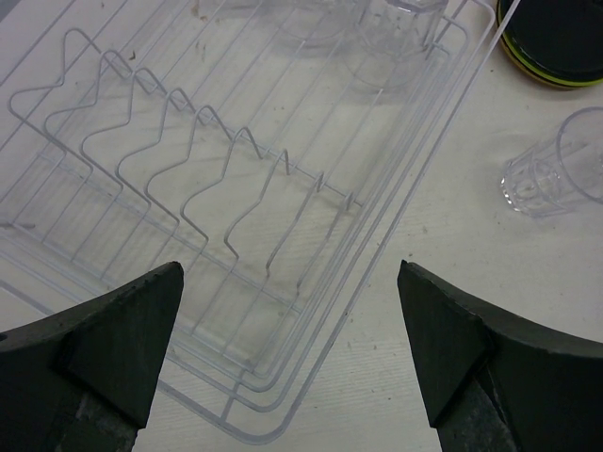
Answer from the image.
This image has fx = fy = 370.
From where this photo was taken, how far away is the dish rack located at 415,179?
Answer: ~362mm
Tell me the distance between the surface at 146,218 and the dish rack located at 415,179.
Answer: ~259mm
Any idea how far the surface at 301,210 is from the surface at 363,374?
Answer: ~159mm
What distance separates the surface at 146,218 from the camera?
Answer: ~336mm
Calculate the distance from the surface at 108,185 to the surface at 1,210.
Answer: ~93mm
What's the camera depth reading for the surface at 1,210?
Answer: ~325mm
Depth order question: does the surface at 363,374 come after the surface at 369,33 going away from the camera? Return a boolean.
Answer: false
